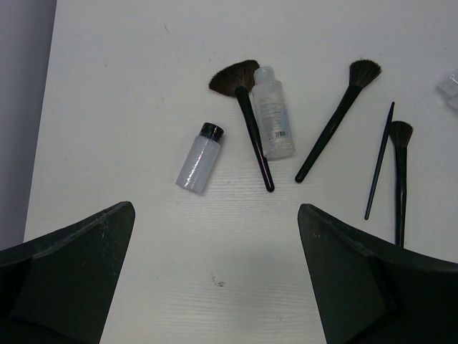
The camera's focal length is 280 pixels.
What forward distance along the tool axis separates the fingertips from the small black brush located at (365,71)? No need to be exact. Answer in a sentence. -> The gripper's remaining advance to be level with the small black brush located at (365,71) is 26 cm.
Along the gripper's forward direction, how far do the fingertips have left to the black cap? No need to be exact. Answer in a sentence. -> The along-axis distance from the fingertips to the black cap works out to 19 cm.
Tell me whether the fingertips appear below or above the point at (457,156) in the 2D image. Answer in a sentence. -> In the 2D image, the fingertips are below the point at (457,156).
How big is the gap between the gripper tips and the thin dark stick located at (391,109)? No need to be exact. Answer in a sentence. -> The thin dark stick located at (391,109) is located 33 cm from the end effector's fingertips.
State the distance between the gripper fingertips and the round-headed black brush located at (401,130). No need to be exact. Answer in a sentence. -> Measured at the fingertips, my distance to the round-headed black brush located at (401,130) is 32 cm.
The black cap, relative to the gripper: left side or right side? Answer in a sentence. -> In the photo, the black cap is found to the left of the gripper.
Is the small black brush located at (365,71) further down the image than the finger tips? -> No.
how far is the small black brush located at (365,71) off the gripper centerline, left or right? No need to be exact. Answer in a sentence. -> Lining my fingers up with the small black brush located at (365,71) takes a sideways move of 19 cm to the right.
